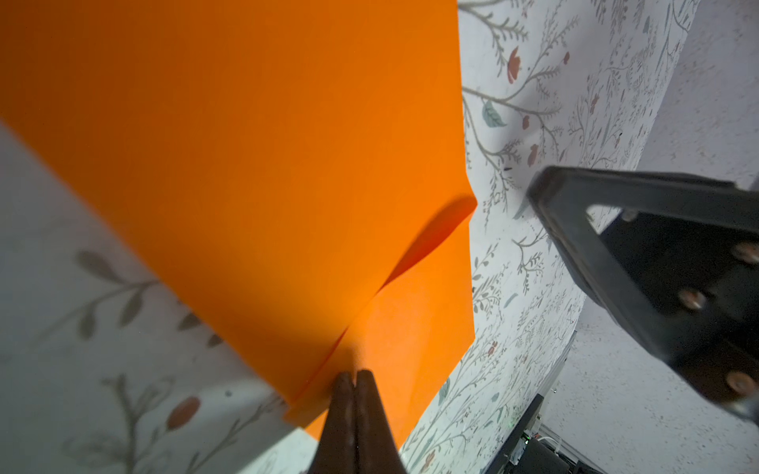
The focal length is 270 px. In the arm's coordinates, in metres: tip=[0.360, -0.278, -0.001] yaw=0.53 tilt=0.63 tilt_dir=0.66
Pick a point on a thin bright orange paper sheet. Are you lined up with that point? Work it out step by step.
Thin bright orange paper sheet: at (254, 132)
Where the gripper would land if lowered straight down: (347, 378)
Offset right in the picture ≈ -0.023 m
Offset up in the picture ≈ 0.080 m
Picture right, in the arm's axes = (cos(yaw), sin(yaw)) = (cos(0.53), sin(0.53)) = (0.863, 0.506)
Picture up, in the arm's axes = (-sin(yaw), cos(yaw)) = (-0.506, 0.863)
Move = offset right × picture right + offset up × picture up = -0.023 × (0.863, 0.506) + 0.080 × (-0.506, 0.863) = (-0.060, 0.057) m
Target = tip + move = (0.360, -0.278) + (-0.060, 0.057) = (0.300, -0.221) m
Distance to move = √((-0.060)² + 0.057²) = 0.083 m
Lined up (within 0.02 m)? 0.083 ≥ 0.02, so no
